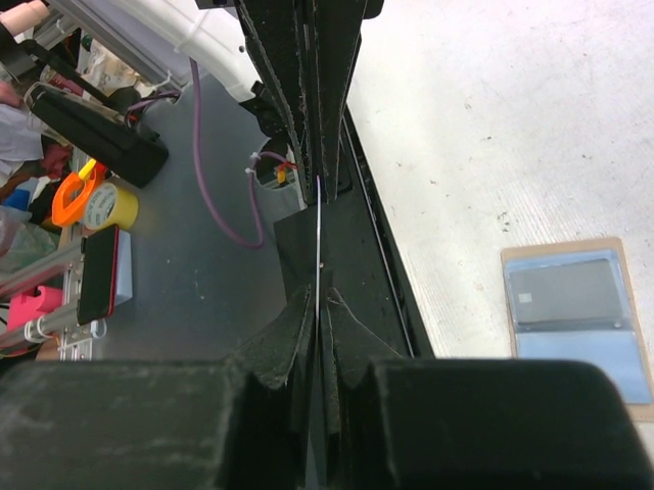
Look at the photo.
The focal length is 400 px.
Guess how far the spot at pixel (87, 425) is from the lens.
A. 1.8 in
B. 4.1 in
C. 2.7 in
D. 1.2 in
D.
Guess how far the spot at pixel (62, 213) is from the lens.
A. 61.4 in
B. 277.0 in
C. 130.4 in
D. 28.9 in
D.
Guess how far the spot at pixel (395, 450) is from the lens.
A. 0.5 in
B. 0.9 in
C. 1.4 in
C.
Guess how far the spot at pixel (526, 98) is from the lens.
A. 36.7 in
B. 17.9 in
B.
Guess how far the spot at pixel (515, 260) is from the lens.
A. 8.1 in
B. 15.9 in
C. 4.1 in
B.
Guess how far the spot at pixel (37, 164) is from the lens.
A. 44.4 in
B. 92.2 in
B.
